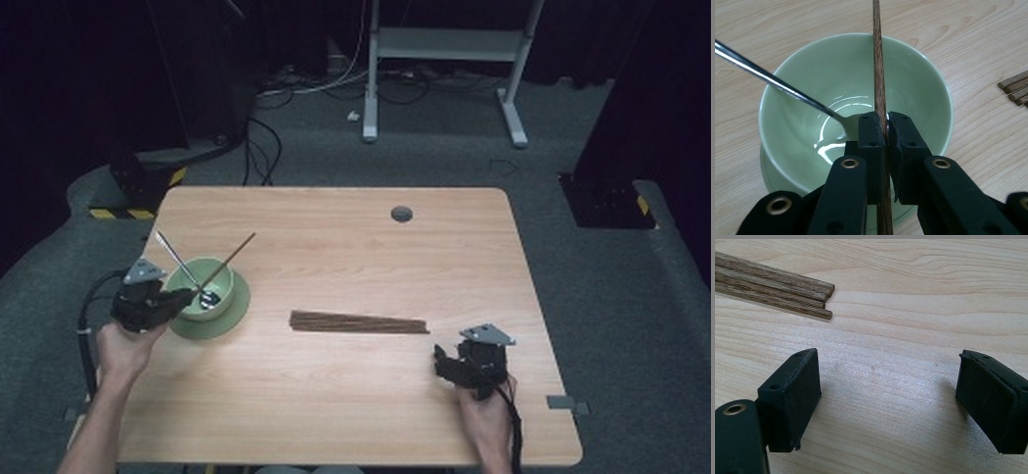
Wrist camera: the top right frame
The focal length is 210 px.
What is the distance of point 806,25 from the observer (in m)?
0.267

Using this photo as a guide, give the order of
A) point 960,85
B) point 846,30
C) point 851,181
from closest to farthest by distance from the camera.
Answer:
point 851,181 < point 960,85 < point 846,30

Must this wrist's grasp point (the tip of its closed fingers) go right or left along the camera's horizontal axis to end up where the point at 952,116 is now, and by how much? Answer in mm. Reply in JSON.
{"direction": "right", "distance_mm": 44}

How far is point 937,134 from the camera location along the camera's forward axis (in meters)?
0.138

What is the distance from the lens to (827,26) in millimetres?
268

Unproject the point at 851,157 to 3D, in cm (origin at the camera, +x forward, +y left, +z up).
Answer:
(7.3, 0.7, -1.4)

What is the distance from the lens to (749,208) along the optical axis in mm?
164

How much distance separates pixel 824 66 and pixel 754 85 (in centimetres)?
10.2

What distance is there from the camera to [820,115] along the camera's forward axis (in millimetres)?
186

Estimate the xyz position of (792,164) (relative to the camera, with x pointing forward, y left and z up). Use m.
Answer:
(0.131, 0.050, -0.029)

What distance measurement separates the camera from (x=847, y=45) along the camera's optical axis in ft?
0.541

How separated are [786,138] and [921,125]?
3.92 inches

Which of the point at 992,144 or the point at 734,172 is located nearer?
the point at 734,172

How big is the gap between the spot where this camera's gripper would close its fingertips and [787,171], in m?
0.055

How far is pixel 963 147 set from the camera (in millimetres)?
197

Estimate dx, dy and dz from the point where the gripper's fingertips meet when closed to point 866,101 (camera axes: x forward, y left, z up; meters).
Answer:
(0.082, 0.009, 0.022)

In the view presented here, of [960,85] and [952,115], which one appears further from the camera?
[960,85]

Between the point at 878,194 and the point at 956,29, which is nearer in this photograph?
the point at 878,194

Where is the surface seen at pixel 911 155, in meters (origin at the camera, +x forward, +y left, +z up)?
(0.077, -0.014, -0.014)

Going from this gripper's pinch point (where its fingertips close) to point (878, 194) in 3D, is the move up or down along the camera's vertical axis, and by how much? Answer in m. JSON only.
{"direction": "down", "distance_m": 0.021}

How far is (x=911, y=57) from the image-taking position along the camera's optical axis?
0.158 m

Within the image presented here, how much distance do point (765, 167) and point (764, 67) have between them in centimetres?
11.7

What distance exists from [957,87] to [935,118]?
10.0 cm

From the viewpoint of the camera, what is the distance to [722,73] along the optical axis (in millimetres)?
226

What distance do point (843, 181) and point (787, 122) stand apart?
107mm

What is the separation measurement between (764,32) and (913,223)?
268mm

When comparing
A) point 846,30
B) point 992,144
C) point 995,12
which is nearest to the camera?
point 992,144
